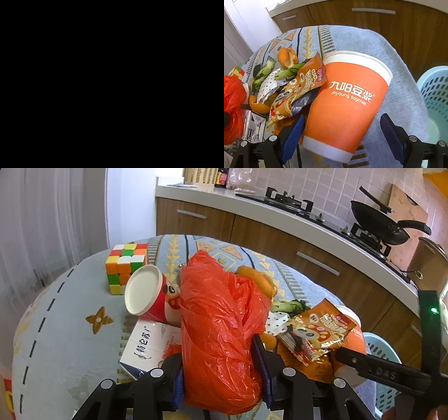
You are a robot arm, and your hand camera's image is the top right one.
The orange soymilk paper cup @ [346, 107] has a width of 6.3 centimetres.
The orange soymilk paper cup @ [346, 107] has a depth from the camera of 10.0 centimetres.
